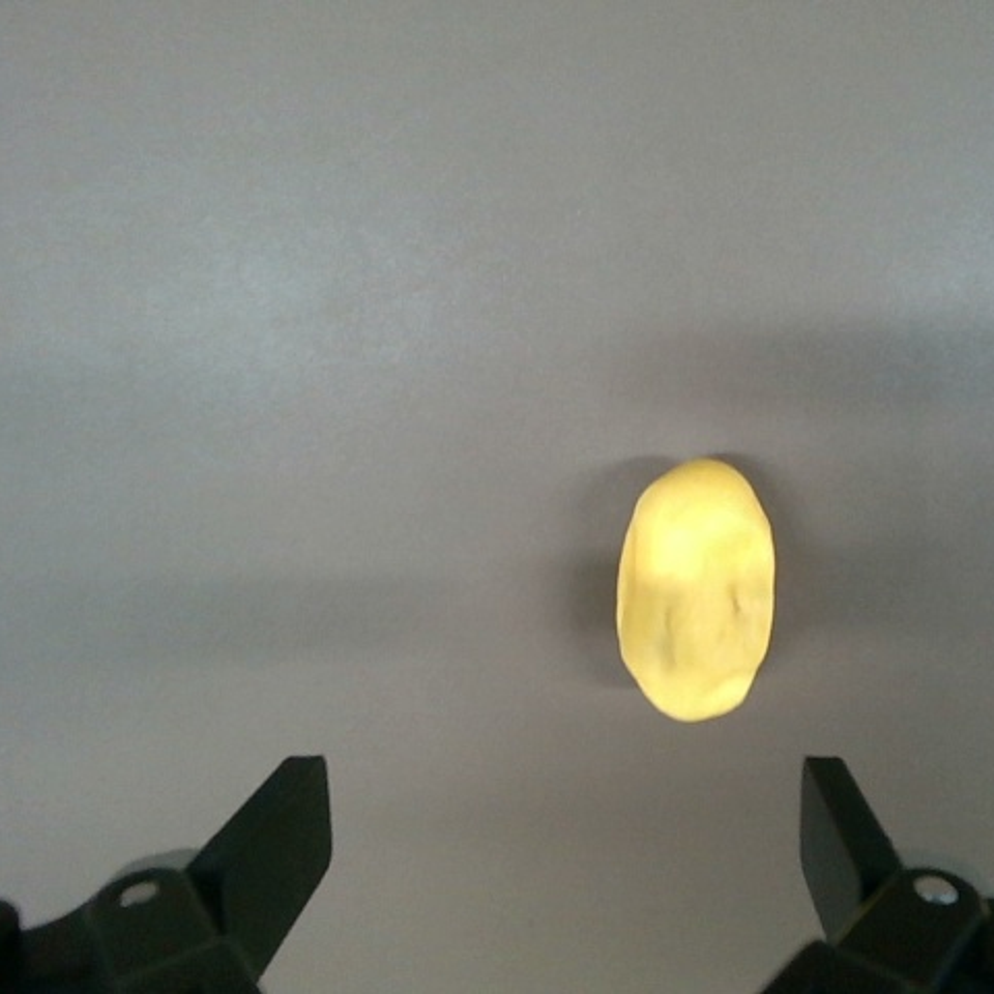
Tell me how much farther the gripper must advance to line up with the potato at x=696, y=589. Roughly 99 mm.
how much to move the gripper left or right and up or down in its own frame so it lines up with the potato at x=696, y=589 You'd move 36 mm to the right and 27 mm up.
